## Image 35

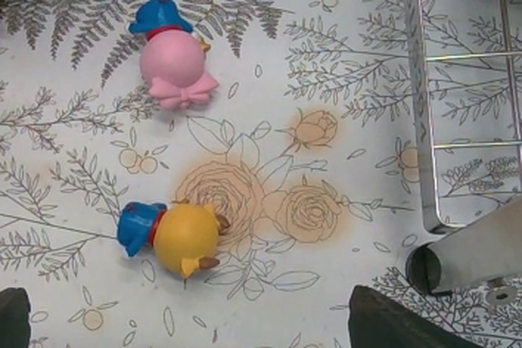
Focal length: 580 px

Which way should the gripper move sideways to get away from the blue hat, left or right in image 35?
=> right
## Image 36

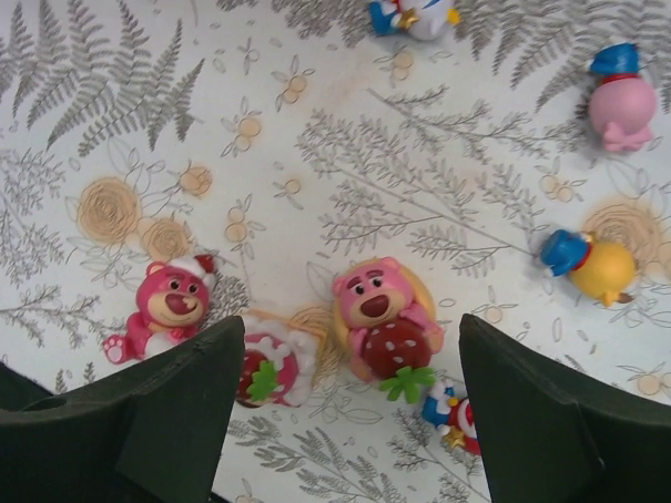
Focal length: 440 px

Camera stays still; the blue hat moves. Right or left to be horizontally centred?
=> left
